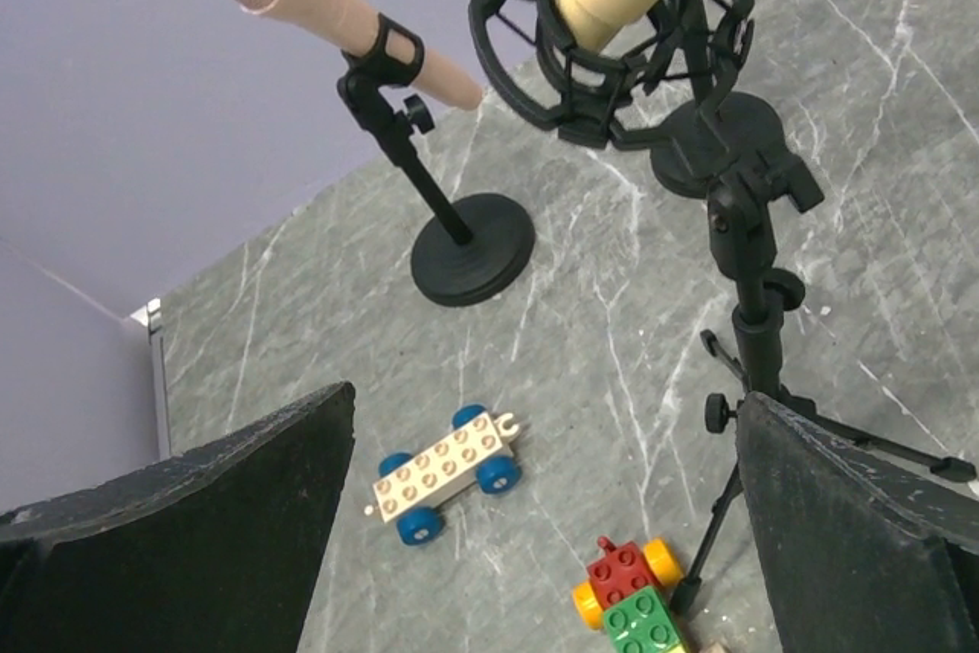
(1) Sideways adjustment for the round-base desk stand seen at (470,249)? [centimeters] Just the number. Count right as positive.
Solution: -8.4
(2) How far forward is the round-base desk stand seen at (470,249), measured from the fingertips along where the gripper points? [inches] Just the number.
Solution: 12.7
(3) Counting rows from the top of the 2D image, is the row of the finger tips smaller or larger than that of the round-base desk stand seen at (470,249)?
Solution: larger
